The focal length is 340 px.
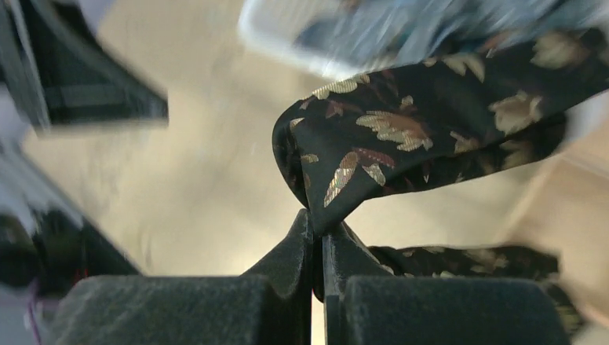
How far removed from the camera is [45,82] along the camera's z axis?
0.769ft

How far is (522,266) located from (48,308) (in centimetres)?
60.9

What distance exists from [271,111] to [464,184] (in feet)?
0.820

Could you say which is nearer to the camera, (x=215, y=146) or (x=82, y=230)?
(x=215, y=146)

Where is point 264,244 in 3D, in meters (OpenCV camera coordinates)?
(-0.048, 0.088, 0.415)

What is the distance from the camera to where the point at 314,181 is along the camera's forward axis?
0.382ft

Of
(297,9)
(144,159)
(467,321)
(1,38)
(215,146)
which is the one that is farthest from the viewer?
(144,159)

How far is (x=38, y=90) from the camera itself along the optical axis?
0.230 m

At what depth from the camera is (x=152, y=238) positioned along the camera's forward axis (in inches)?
18.63

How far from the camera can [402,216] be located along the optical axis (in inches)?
14.41

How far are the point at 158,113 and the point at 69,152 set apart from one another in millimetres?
389

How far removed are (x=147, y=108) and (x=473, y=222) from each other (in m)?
0.320

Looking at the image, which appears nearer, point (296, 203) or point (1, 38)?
point (1, 38)

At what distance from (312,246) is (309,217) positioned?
0.025 m

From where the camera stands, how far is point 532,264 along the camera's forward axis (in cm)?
29.5

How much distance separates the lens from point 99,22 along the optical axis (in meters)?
0.596

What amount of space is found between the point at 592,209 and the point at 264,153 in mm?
355

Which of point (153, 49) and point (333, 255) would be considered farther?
point (153, 49)

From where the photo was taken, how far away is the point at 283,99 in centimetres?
44.5

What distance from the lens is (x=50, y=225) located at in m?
0.523

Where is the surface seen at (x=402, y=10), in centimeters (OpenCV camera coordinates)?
(10.8, -17.7, 37.0)

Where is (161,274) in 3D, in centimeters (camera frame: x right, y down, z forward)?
(-19.0, 13.6, 45.7)

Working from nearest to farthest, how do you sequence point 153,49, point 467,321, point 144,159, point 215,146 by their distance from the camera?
point 467,321
point 215,146
point 144,159
point 153,49
